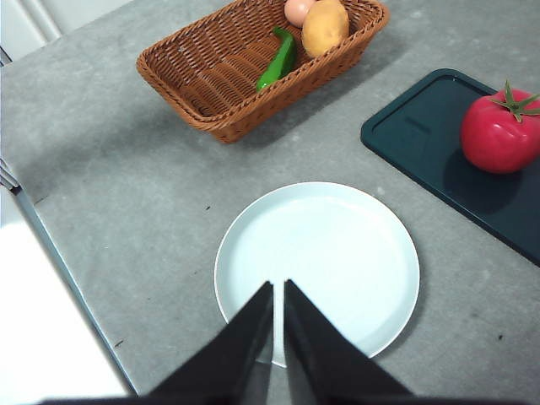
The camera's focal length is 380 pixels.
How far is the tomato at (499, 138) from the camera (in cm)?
37.1
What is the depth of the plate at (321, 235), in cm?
34.6
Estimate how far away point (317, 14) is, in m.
0.473
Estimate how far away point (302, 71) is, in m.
0.431
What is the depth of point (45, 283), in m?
0.397
